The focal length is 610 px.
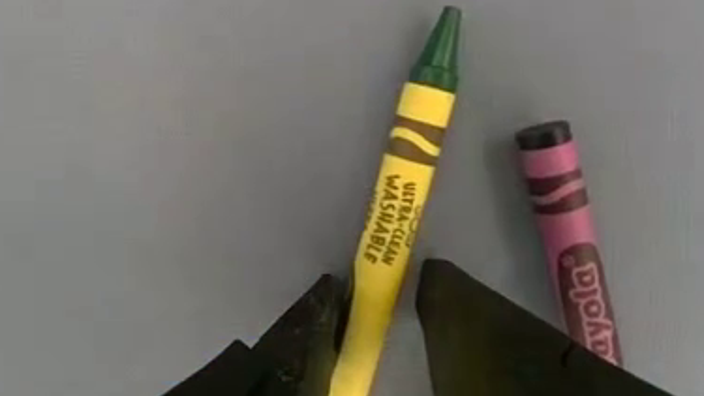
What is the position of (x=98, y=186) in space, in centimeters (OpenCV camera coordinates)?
(-4.4, -0.2, 10.3)

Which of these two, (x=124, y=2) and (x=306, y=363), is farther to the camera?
(x=124, y=2)

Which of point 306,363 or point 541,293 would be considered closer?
point 306,363

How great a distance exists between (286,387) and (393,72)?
0.06m

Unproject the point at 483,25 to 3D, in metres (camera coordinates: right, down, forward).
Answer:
(0.022, -0.029, 0.102)

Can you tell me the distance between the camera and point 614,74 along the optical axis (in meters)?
0.11

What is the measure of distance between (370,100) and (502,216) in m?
0.03

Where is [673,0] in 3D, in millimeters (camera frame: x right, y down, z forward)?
(53, -33, 104)

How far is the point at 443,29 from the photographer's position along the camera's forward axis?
0.10 meters

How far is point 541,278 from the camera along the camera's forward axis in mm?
113

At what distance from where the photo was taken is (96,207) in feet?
0.34

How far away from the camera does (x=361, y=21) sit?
0.329 ft

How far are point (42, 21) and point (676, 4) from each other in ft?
0.35

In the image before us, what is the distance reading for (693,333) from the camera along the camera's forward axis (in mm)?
118

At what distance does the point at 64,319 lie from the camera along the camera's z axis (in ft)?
0.35

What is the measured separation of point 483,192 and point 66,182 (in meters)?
0.07

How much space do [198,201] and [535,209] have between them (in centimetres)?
5.7

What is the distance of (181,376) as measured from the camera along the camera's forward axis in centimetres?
11.2

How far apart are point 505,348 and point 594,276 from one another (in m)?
0.04

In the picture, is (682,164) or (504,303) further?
(682,164)

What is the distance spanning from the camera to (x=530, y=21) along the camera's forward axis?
4.04 inches
